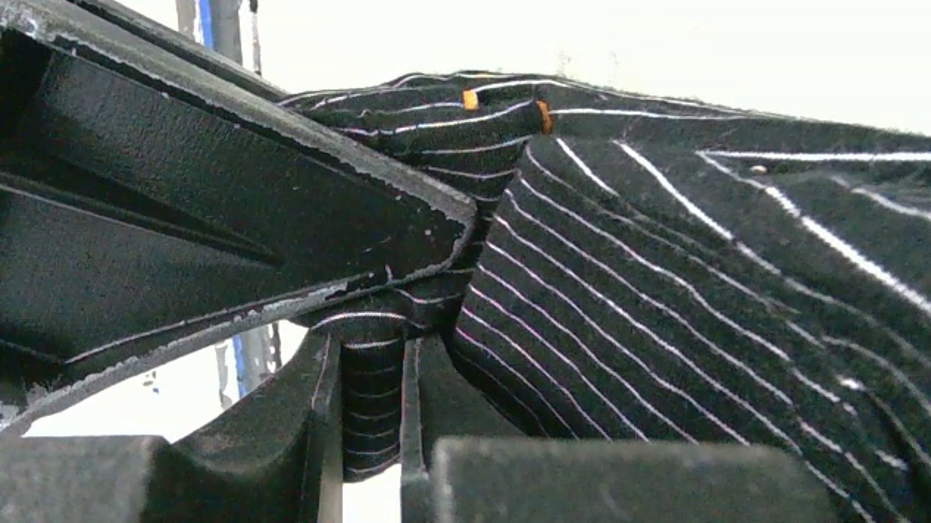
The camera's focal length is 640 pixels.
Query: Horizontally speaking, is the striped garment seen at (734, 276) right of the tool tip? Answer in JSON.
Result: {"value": true}
